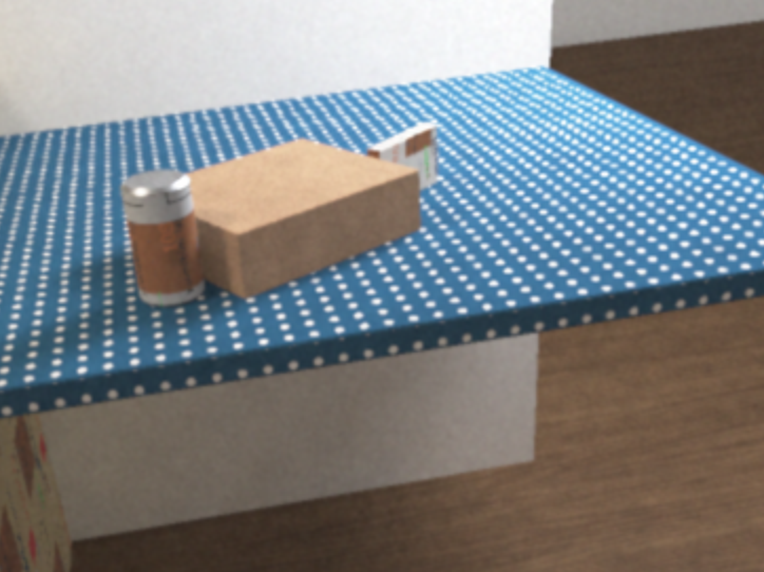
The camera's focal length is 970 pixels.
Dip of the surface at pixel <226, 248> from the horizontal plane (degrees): 90°
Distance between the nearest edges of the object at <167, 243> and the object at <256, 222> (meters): 0.010 meters
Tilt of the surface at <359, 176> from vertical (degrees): 90°
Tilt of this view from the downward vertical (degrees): 66°
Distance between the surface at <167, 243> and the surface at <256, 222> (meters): 0.091 meters
